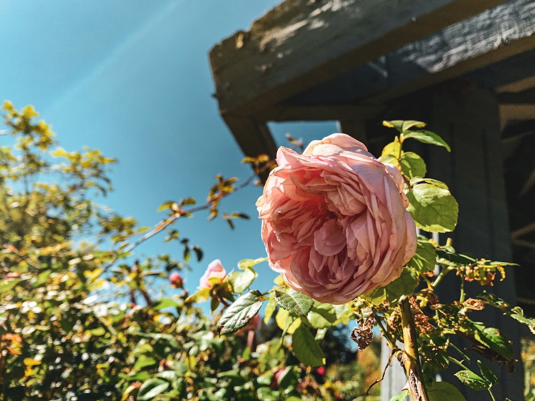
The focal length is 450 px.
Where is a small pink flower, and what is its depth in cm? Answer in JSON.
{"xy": [336, 220], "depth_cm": 25.8}
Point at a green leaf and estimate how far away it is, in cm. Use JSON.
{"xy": [394, 288], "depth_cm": 25.8}
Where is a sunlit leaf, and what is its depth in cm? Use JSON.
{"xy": [433, 208], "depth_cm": 27.1}
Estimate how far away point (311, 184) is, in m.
0.24
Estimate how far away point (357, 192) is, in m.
0.23
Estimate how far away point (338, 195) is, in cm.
23.8
